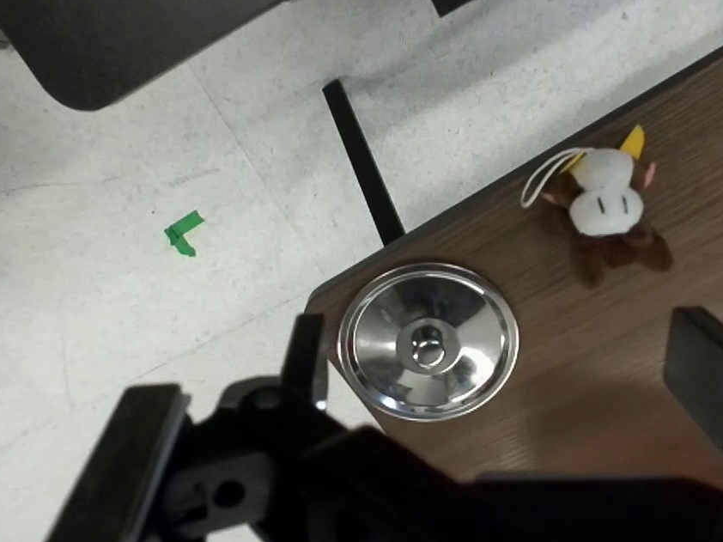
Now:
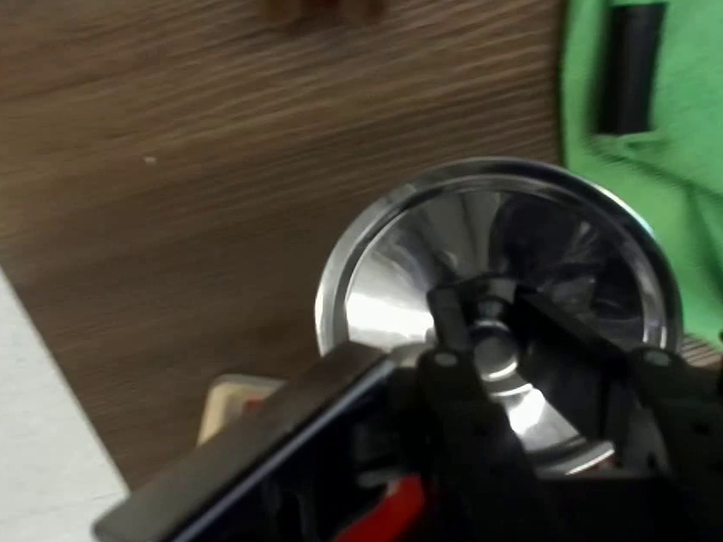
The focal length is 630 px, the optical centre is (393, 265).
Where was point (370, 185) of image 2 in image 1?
[665, 356]
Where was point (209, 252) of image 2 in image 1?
[547, 423]
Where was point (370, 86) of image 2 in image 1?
[655, 291]
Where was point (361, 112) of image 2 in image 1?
[651, 309]
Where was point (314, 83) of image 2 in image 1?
[612, 299]
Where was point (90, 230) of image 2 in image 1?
[462, 423]
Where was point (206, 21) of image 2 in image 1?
[529, 278]
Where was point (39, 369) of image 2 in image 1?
hidden
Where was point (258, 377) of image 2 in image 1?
hidden
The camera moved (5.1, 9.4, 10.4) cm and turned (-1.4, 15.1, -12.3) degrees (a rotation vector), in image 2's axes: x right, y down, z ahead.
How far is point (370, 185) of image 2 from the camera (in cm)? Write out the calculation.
Same point in image 1: (665, 356)
Lens distortion: small
With the camera's turn undone = (665, 356) rotated by (1.4, -15.1, 12.3) degrees = (463, 369)
Disparity in y = 369 - 185 = 184 px
Pixels from centre = 369 - 265 = 104 px
Depth = (focal length × move down - pixels from centre × move ahead) / disparity = (630 × 9.4 - 104 × 10.4) / 184 = (5922 - 1081.6) / 184 = 4840.4 / 184 = 26.3 cm
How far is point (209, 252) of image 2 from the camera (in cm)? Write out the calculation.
Same point in image 1: (547, 423)
Lens distortion: small
With the camera's turn undone = (547, 423) rotated by (1.4, -15.1, 12.3) degrees = (345, 414)
Disparity in y = 414 - 252 = 162 px
Pixels from centre = 414 - 265 = 149 px
Depth = (focal length × move down - pixels from centre × move ahead) / disparity = (630 × 9.4 - 149 × 10.4) / 162 = (5922 - 1549.6) / 162 = 4372.4 / 162 = 27.0 cm
